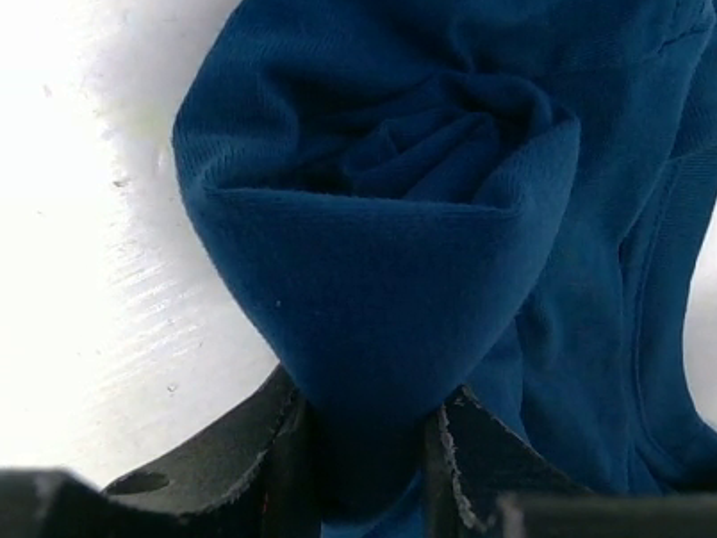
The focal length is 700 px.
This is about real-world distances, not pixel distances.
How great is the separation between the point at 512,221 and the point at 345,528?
0.068 meters

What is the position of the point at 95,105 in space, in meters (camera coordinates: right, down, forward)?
(-0.049, -0.030, 0.133)

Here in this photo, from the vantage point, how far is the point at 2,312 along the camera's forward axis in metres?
0.152

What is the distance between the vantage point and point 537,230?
5.18 inches

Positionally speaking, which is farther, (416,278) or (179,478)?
(416,278)

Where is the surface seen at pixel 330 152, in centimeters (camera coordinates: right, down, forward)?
(-0.5, -2.3, 13.9)

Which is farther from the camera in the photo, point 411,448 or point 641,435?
point 641,435

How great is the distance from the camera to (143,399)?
0.175 m

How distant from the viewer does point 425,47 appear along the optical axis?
0.136 m

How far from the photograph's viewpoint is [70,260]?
14.9 cm

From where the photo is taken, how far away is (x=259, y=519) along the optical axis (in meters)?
0.077

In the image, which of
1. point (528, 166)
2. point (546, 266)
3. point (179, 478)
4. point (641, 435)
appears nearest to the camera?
point (179, 478)

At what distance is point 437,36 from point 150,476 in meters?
0.096

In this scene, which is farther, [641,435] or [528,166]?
[641,435]

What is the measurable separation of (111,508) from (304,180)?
4.00 inches

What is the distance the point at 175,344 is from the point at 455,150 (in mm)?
80

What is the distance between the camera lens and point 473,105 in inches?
5.59

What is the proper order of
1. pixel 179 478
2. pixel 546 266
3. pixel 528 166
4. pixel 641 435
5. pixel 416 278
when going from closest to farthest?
pixel 179 478
pixel 416 278
pixel 528 166
pixel 546 266
pixel 641 435

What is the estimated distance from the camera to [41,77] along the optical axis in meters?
0.128

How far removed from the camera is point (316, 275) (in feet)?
0.381

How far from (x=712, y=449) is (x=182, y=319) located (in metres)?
0.187

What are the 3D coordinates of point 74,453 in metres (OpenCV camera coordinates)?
(-0.071, 0.046, 0.179)
